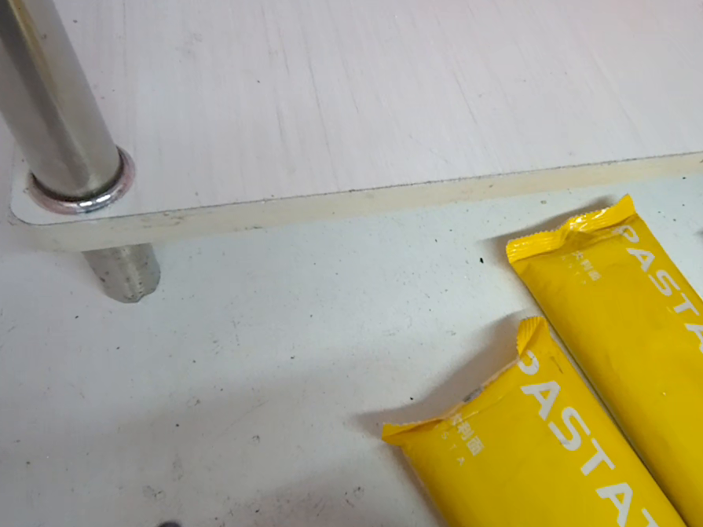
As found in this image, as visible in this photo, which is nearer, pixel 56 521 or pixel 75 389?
pixel 56 521

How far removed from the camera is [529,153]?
22.6 cm

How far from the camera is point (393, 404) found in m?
0.233

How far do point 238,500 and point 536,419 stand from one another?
118mm

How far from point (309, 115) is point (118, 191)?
2.99 inches

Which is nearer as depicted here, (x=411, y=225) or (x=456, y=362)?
(x=456, y=362)

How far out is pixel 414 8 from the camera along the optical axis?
0.271 metres

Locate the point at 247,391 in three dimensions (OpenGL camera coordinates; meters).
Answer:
(-0.041, -0.050, -0.233)

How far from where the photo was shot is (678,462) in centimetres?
20.1

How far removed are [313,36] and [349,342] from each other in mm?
134

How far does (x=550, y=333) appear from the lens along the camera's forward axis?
9.27 inches

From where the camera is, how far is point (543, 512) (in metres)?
0.187

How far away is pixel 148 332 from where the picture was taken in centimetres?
24.4

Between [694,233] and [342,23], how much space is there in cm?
23.7

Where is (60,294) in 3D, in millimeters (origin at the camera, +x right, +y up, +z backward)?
(-120, -12, -251)

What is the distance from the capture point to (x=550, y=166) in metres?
0.223

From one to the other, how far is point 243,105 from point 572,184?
14.9 cm

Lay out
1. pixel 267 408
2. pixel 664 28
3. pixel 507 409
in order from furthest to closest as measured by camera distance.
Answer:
pixel 664 28 > pixel 267 408 > pixel 507 409

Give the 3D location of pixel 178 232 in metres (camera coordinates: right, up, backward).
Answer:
(-0.059, 0.010, -0.203)

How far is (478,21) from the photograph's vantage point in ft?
0.889

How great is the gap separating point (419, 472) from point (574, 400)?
70 mm

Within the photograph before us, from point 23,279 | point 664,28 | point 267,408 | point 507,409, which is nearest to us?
point 507,409
